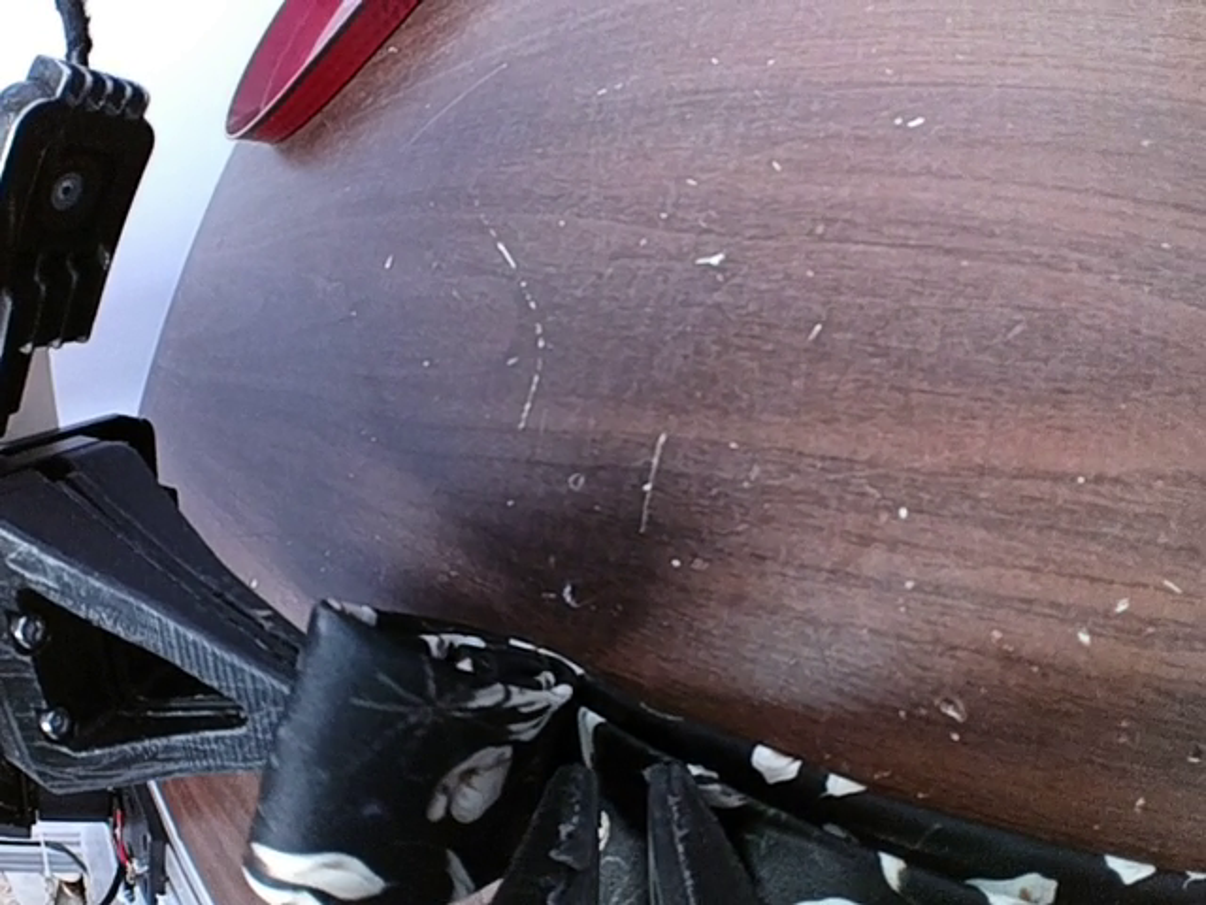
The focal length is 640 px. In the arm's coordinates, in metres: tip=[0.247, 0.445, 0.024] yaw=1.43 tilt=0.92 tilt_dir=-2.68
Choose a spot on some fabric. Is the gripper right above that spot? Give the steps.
Fabric: pixel (449, 758)
Where the gripper would land: (627, 791)
Offset right in the picture ≈ -0.005 m
Offset up in the picture ≈ 0.008 m
Picture right, in the arm's axes = (cos(yaw), sin(yaw)) = (cos(1.43), sin(1.43)) = (0.140, 0.990)
Picture up, in the arm's axes = (-sin(yaw), cos(yaw)) = (-0.990, 0.140)
Move = offset right × picture right + offset up × picture up = -0.005 × (0.140, 0.990) + 0.008 × (-0.990, 0.140) = (-0.009, -0.004) m
Target = tip + move = (0.247, 0.445) + (-0.009, -0.004) = (0.238, 0.441) m
Distance to move = √((-0.009)² + (-0.004)²) = 0.010 m
Lined up (within 0.02 m)? 0.010 < 0.02, so yes
